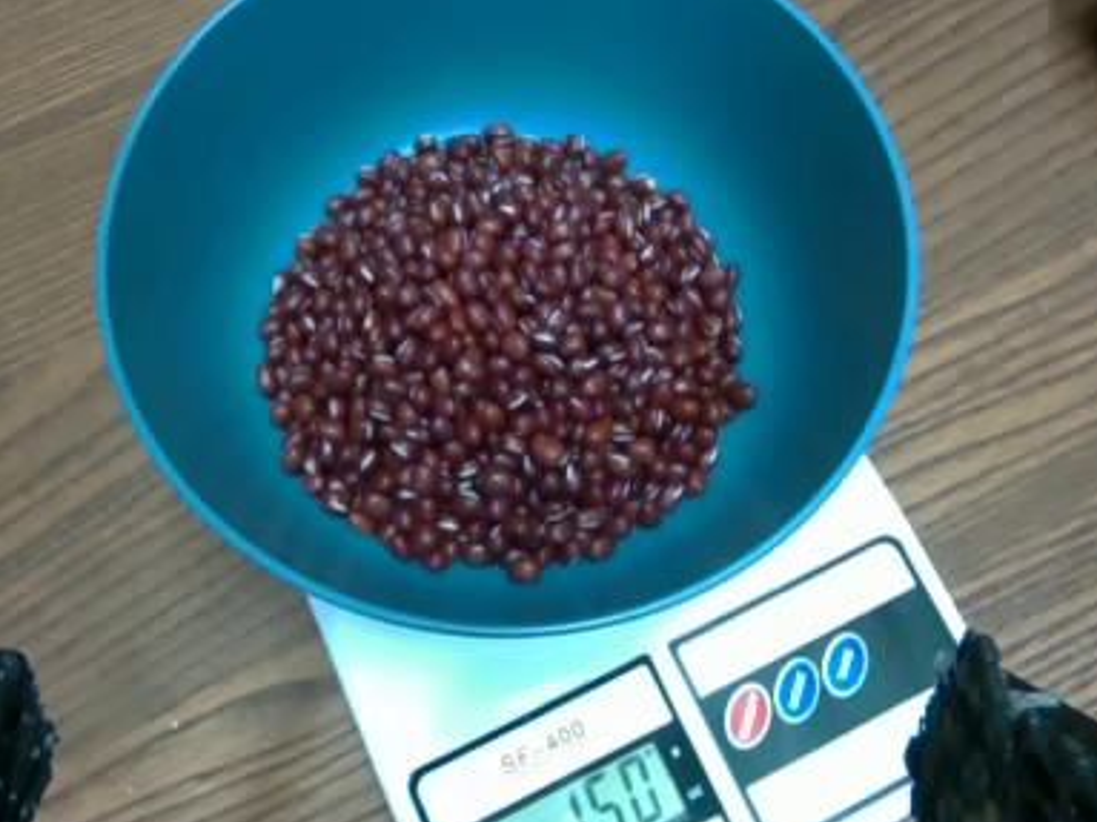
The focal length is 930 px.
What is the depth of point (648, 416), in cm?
22.3
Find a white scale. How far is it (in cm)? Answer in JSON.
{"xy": [660, 751], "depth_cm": 23.1}
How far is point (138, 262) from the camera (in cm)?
19.8
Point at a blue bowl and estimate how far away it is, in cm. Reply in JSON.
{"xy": [545, 18], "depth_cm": 23.9}
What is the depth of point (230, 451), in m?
0.211
